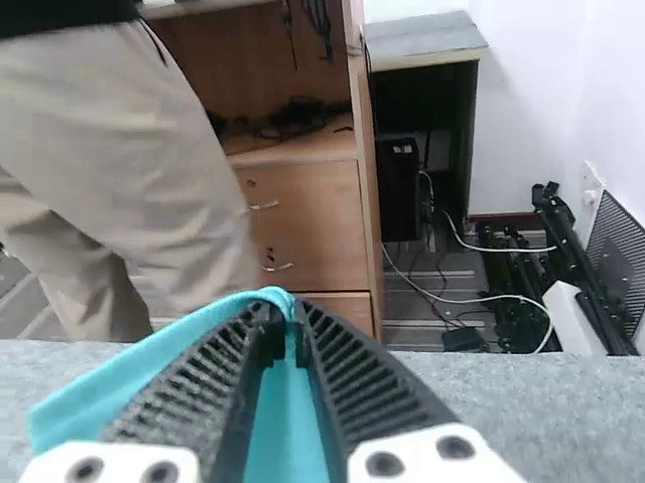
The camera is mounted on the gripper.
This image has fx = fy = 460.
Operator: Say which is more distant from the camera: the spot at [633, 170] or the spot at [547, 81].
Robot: the spot at [547, 81]
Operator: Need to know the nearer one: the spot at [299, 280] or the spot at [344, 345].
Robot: the spot at [344, 345]
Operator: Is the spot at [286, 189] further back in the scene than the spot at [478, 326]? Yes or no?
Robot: no
